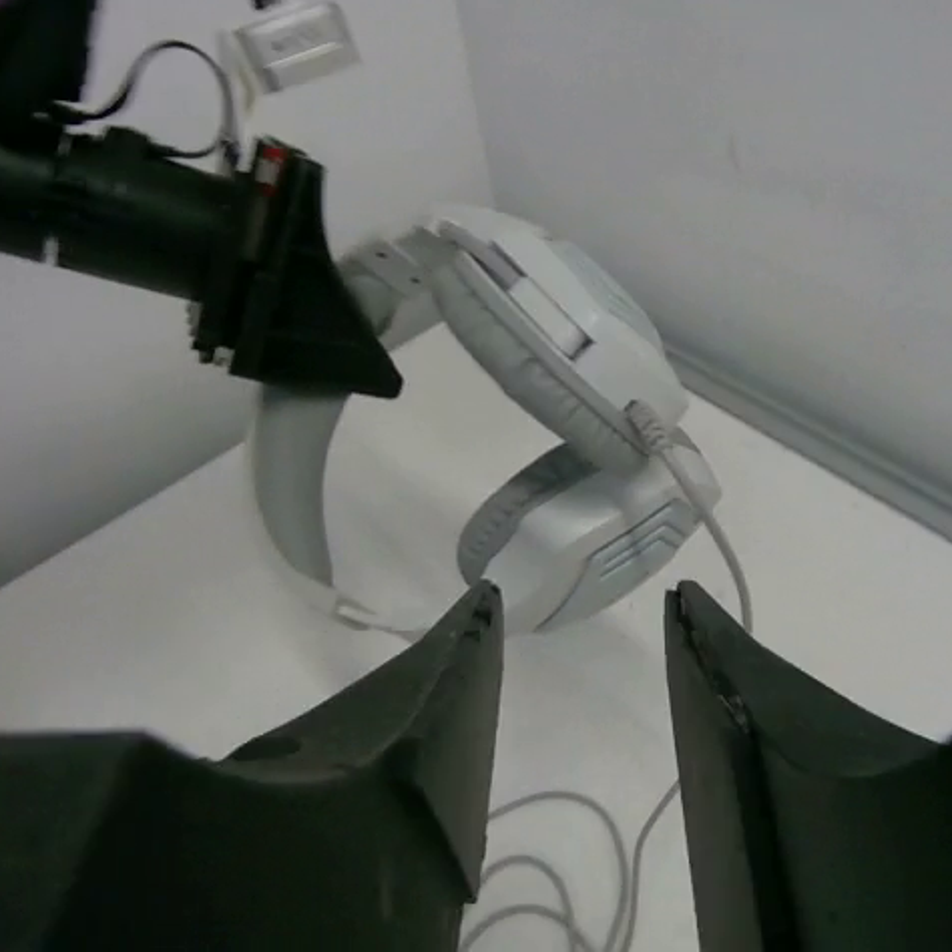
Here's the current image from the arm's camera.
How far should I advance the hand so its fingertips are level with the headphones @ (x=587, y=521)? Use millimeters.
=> 99 millimeters
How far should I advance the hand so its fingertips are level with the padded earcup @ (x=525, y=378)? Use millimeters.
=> 128 millimeters
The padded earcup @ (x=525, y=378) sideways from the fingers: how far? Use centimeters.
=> left: 2.1 centimeters
